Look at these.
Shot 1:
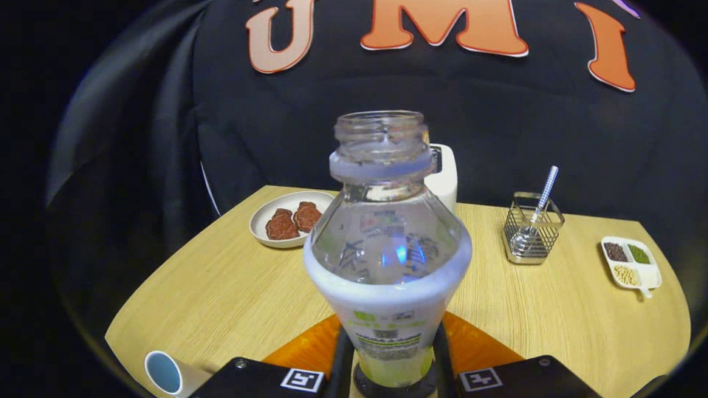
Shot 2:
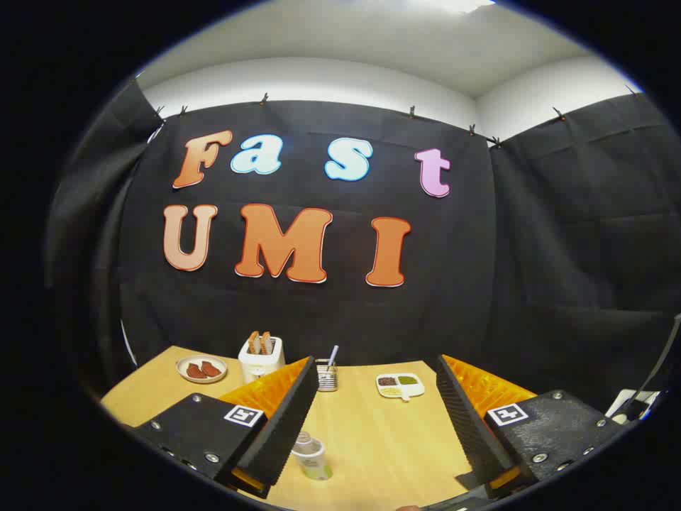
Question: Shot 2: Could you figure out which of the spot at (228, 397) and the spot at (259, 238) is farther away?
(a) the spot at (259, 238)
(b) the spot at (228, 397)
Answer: a

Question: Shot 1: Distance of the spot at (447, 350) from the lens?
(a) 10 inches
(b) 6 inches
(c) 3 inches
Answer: c

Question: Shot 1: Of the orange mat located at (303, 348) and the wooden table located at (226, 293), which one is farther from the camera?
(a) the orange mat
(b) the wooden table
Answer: b

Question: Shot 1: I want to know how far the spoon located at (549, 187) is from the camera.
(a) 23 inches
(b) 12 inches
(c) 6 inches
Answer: b

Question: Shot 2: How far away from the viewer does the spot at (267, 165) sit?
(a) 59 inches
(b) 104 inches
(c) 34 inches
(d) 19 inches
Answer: c

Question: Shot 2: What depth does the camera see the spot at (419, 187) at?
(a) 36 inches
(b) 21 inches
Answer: a

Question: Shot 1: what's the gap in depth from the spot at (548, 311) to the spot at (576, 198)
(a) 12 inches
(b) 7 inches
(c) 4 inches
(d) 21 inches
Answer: b

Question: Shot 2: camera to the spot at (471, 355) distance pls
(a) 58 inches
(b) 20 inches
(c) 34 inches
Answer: c

